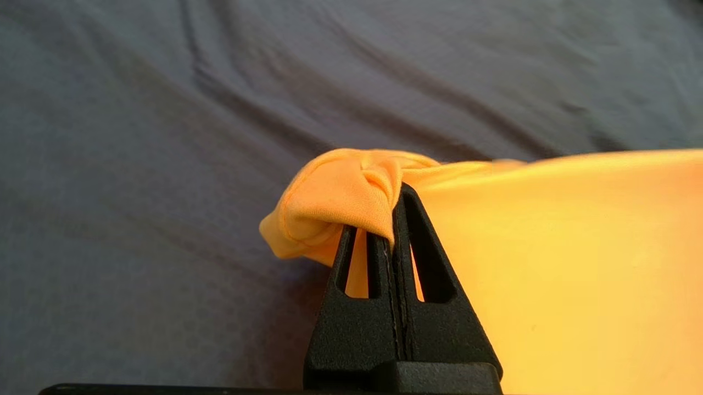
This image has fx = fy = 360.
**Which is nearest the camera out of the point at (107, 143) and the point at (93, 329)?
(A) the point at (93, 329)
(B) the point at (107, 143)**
(A) the point at (93, 329)

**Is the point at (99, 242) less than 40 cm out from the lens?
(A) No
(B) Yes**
(B) Yes

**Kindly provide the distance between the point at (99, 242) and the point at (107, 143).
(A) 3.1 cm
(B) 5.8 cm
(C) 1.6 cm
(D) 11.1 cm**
(B) 5.8 cm

